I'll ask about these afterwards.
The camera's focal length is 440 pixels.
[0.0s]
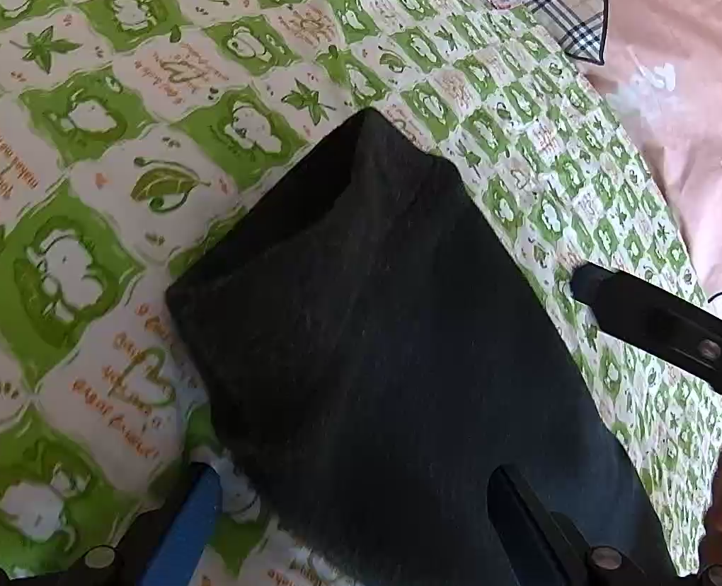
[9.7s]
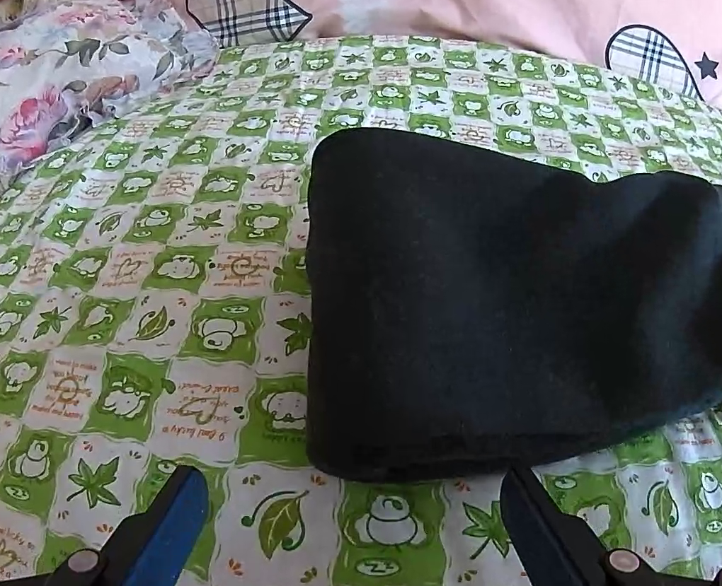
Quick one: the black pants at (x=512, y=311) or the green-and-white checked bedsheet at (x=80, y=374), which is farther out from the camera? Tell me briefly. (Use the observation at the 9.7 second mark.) The green-and-white checked bedsheet, I'd say.
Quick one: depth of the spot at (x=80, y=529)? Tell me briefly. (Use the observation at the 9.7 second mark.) Somewhere near 12.8 cm.
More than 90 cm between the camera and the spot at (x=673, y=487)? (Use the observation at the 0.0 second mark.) No.
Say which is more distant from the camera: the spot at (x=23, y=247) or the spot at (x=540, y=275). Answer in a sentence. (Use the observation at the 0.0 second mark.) That's the spot at (x=540, y=275).
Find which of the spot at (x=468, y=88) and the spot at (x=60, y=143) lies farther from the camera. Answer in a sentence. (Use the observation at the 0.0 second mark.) It would be the spot at (x=468, y=88).
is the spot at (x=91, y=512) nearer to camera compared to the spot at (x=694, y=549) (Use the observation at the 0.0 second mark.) Yes.
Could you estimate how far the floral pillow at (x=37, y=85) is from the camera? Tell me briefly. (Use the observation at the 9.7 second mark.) 34.5 cm or so.
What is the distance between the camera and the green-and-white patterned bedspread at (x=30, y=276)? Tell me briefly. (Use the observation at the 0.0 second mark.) 9.2 cm, roughly.
